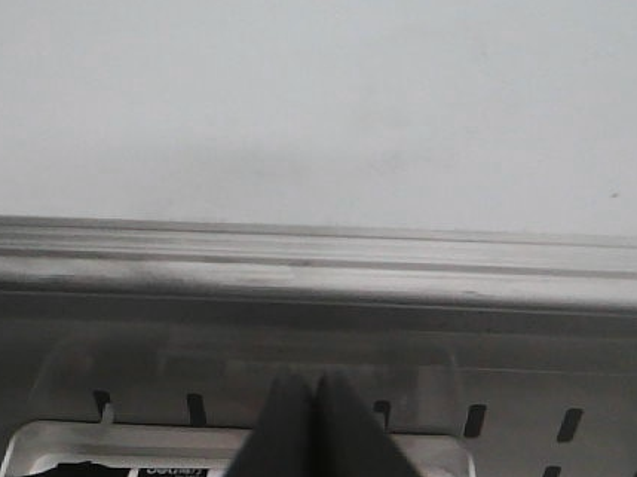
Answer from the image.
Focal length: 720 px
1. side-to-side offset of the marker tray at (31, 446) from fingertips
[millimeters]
125 millimeters left.
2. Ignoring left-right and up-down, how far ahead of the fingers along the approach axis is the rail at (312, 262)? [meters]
~0.082 meters.
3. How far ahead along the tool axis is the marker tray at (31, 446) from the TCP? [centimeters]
~17.4 centimeters.
